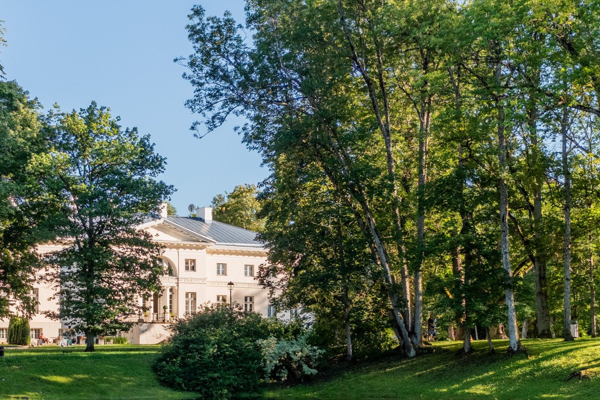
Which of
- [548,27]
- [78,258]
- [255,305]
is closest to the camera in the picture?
[548,27]

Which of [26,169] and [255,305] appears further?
[255,305]

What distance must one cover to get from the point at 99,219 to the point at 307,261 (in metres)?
14.9

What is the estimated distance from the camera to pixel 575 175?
37.5 metres

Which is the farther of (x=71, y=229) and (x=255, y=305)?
(x=255, y=305)

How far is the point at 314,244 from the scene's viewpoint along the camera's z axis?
42.0 meters

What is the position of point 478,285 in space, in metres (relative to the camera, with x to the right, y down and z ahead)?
(7.72, 3.83, 36.73)

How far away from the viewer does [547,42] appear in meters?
29.2

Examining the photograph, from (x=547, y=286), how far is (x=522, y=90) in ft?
67.5

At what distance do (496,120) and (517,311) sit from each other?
1232 cm

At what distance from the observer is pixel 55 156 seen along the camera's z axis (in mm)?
48567

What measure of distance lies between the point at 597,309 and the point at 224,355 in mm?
31881

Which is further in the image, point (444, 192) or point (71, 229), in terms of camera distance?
point (71, 229)

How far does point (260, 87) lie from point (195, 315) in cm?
1315

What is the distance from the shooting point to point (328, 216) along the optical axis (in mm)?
41882

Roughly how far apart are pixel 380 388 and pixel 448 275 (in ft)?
29.2

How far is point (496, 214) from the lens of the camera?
38.6 meters

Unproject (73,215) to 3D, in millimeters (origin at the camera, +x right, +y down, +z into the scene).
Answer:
(-14025, 911, 49156)

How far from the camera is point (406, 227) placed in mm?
41886

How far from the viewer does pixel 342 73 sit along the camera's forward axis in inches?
1478

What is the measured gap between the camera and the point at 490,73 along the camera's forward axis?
3238 centimetres

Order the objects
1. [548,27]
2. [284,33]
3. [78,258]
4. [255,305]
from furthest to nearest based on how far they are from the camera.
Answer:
1. [255,305]
2. [78,258]
3. [284,33]
4. [548,27]

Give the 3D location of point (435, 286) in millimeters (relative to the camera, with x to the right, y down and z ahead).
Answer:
(6154, 4069, 38338)
